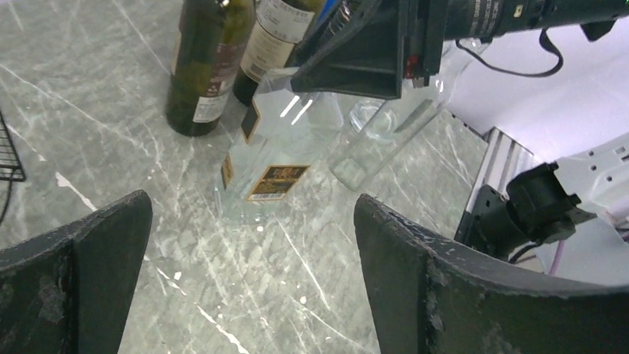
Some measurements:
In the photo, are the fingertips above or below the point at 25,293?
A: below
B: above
B: above
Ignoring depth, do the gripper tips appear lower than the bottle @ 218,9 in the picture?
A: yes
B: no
A: yes
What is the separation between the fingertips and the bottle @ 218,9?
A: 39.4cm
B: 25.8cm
B: 25.8cm
